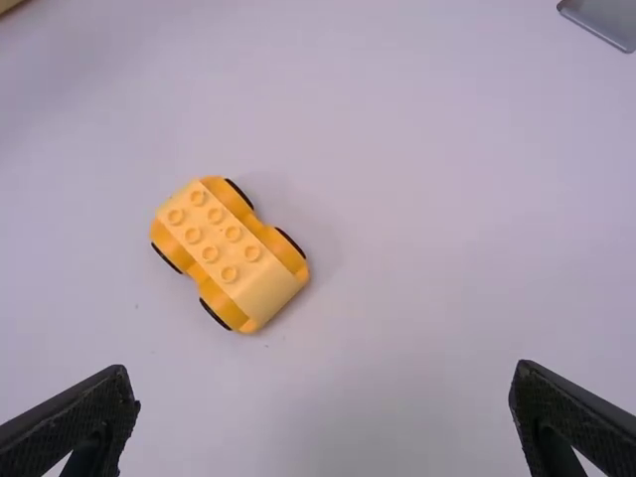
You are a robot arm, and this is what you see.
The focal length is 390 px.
Need depth of the orange-yellow studded block located at (248, 268) from the camera. Answer in cm. Leave out the unit. 20.2
Guess the length of the orange-yellow studded block located at (248, 268). Answer in cm. Leave out the unit. 8.8
Is the orange-yellow studded block located at (248, 268)'s width bigger than 7.6 cm? (Y/N) N
